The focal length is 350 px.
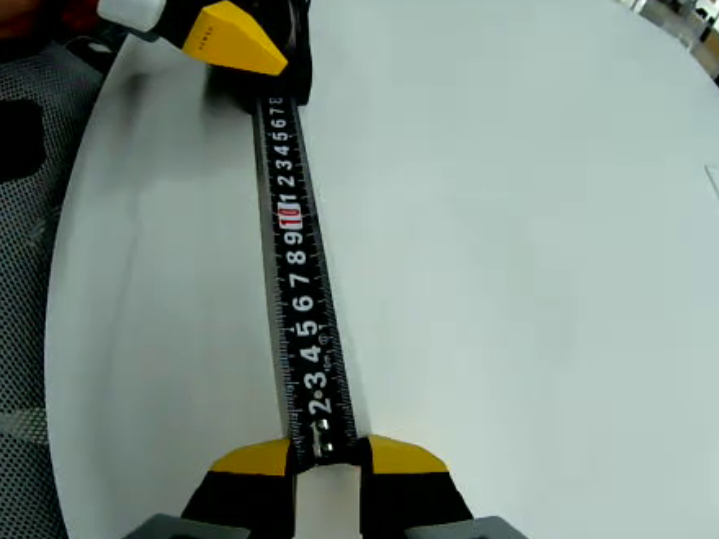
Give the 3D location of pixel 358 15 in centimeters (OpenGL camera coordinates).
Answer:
(0.4, 19.4, -21.3)

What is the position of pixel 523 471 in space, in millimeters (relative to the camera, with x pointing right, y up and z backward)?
(75, -89, -122)

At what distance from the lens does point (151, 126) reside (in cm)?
16.9

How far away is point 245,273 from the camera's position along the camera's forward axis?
144mm

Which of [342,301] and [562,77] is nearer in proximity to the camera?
[342,301]

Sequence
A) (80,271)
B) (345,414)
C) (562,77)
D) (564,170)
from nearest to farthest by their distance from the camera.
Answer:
1. (345,414)
2. (80,271)
3. (564,170)
4. (562,77)

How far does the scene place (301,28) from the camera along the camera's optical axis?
0.159 meters

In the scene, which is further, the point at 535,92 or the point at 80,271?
the point at 535,92

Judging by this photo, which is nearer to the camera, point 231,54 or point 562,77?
point 231,54

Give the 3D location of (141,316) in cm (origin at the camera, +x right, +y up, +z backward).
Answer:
(-9.9, -2.2, -13.4)

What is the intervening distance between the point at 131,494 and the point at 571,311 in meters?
0.225

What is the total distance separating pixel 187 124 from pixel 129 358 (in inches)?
5.21

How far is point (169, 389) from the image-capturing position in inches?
4.92

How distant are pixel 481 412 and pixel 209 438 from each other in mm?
113

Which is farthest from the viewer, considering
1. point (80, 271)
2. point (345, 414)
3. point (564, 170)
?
point (564, 170)

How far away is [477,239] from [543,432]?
96mm

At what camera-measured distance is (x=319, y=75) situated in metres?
0.186

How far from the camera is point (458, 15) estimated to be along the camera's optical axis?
223 millimetres

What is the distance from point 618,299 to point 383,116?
165 millimetres

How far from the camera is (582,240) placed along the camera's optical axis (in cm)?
16.0

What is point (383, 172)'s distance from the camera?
164mm

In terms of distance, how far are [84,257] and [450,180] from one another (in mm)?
196

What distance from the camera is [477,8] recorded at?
0.232 m
